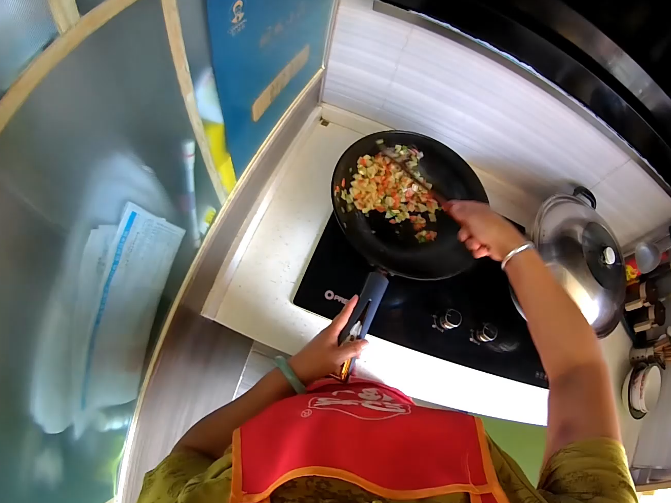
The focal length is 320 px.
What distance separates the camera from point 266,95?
0.472m

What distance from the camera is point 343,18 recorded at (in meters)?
0.540

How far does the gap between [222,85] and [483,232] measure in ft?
1.306

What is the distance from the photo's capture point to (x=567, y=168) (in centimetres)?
64.9

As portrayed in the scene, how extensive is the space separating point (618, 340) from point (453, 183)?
32.15 inches

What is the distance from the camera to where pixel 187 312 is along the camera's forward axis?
497 mm

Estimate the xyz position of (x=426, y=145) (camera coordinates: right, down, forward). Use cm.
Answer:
(20.3, -24.3, 67.0)

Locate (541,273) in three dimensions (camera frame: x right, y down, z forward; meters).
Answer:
(0.262, 0.029, 0.341)

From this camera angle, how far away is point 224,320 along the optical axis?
62.0 centimetres

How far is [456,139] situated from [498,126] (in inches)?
4.98

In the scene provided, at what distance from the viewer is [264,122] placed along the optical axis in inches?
20.56

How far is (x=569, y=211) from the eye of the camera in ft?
1.950

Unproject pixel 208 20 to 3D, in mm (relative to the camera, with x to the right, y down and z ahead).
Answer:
(-139, -234, 241)

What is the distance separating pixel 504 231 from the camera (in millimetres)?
392

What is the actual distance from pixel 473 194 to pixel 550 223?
0.643ft

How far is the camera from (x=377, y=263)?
533mm

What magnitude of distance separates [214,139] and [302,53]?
280 mm
